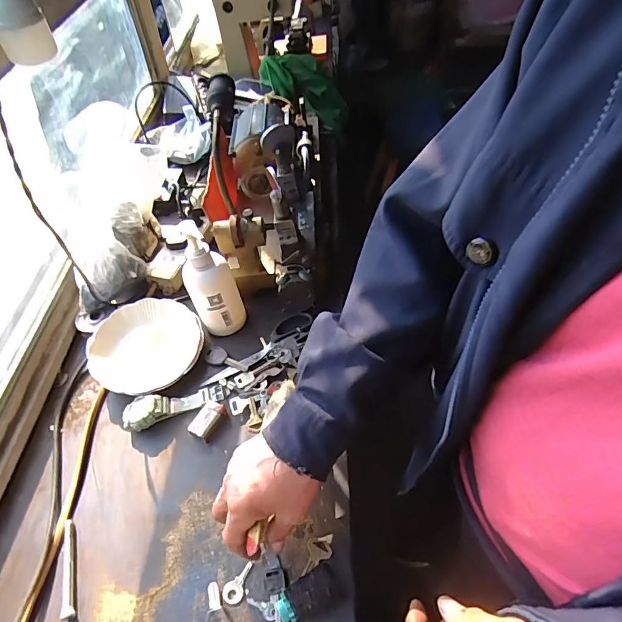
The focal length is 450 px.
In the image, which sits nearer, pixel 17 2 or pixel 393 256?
pixel 393 256

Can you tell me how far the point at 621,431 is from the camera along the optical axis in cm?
21.5

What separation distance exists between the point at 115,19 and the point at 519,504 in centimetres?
86.5

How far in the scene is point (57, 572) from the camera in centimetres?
44.5

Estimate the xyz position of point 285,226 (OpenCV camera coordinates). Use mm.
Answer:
(-33, -105, 559)

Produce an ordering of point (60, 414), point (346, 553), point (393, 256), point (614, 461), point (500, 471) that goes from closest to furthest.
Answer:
point (614, 461) → point (500, 471) → point (393, 256) → point (346, 553) → point (60, 414)

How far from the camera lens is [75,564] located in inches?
17.70

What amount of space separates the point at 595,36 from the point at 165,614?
528mm

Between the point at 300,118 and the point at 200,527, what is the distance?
2.120 feet

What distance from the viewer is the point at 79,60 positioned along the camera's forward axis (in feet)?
2.142

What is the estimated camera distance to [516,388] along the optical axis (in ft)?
0.915

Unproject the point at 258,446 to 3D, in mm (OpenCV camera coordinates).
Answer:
(-48, 125, 410)

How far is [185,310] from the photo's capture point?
0.643 meters

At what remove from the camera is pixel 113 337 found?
60.7 centimetres

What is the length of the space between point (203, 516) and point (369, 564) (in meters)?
0.734

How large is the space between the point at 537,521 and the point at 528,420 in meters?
0.065

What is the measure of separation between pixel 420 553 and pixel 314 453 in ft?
2.759

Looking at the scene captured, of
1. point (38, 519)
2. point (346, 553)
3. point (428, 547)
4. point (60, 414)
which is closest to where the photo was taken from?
point (346, 553)

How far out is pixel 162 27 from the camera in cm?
122.6

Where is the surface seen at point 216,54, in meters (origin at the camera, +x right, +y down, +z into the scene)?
(-0.219, -0.593, 1.032)

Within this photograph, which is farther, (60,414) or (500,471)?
(60,414)

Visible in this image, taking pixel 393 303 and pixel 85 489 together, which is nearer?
pixel 393 303

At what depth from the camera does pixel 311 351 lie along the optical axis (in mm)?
407
